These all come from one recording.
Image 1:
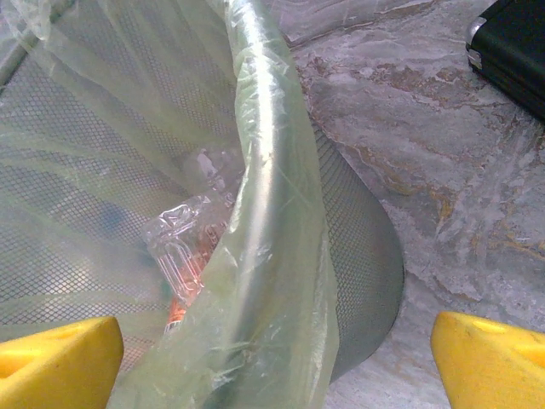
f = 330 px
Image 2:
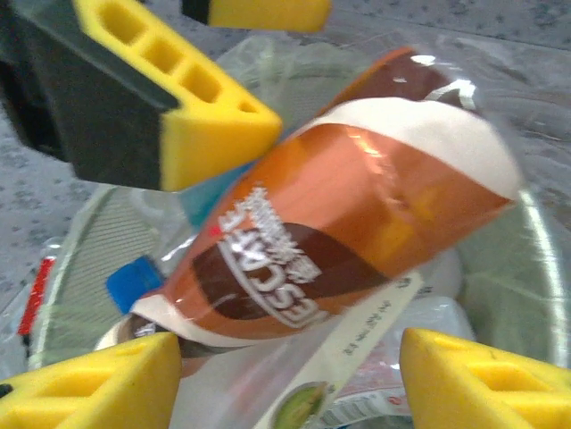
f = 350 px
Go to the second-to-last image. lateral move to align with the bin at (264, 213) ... 0.3 cm to the left.
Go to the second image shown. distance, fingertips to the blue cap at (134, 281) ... 10.4 cm.
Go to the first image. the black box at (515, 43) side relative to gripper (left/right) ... Right.
